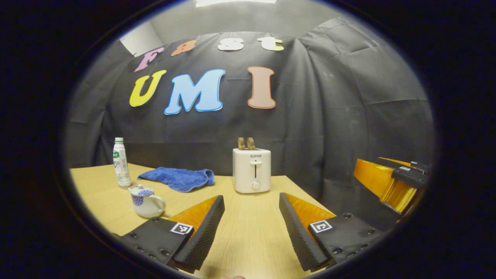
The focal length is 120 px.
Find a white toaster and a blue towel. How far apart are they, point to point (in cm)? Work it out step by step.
White toaster: at (250, 160), depth ≈ 40.0 cm
Blue towel: at (185, 179), depth ≈ 43.8 cm
Gap across the image ≈ 28.7 cm
Depth gap = 43.8 - 40.0 = 3.8 cm
Total distance = sqrt(gap across the image^2 + depth gap^2) = sqrt(28.7^2 + 3.8^2) = 29.0 cm
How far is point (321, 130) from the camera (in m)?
0.548
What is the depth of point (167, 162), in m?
0.604
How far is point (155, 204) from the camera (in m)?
0.183
